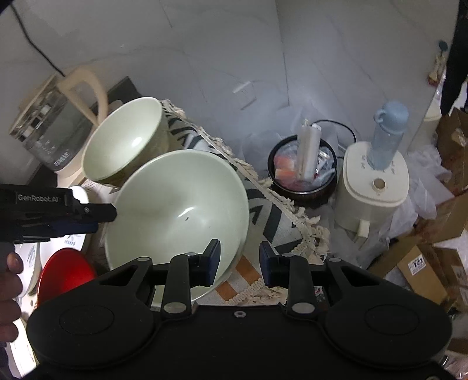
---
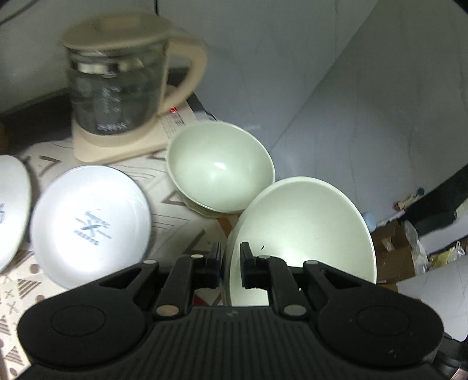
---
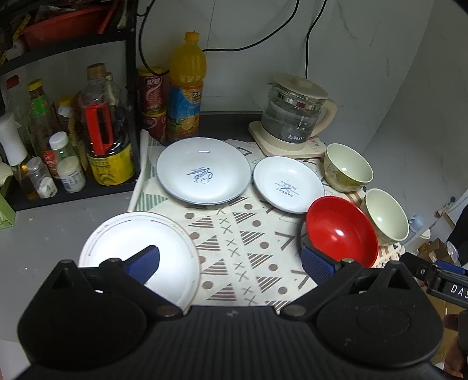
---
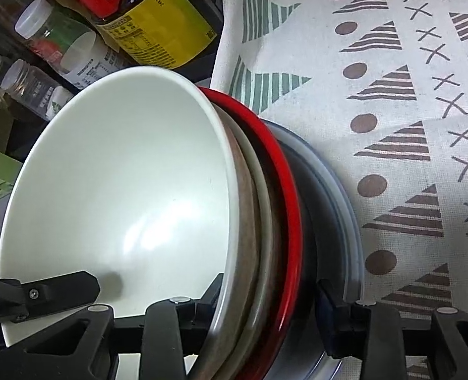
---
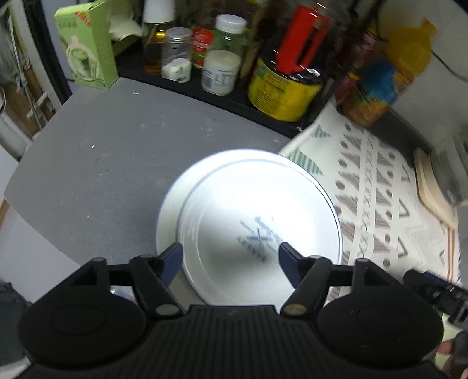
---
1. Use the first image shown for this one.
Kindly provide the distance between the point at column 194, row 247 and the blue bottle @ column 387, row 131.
Estimated: 16.8 inches.
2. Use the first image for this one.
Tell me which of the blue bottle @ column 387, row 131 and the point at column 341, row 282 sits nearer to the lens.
It's the point at column 341, row 282.
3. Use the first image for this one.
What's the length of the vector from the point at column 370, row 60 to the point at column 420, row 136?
Straight line: 12.2 inches.
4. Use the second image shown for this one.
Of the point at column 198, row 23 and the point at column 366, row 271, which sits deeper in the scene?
The point at column 198, row 23 is further away.
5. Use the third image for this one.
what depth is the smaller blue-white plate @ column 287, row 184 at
19.6 inches from the camera.
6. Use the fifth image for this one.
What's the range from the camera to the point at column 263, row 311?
It's 2.3 inches away.
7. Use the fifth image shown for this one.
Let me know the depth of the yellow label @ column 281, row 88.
Around 9.9 inches.
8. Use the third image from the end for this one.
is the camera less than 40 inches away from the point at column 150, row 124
yes
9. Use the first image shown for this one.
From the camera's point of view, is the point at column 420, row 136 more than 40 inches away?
no
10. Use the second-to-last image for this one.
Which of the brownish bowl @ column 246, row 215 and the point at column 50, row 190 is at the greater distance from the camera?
The point at column 50, row 190 is the more distant one.
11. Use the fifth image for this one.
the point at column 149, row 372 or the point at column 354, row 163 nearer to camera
Pretty sure it's the point at column 149, row 372.
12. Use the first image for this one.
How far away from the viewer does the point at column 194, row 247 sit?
It's about 9.3 inches away.
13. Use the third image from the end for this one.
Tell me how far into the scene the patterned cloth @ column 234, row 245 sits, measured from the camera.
I'd say 14.8 inches.
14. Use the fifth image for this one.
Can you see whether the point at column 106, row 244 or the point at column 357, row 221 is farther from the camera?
The point at column 357, row 221 is farther.
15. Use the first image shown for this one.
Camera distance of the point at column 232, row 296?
The point at column 232, row 296 sits about 8.2 inches away.
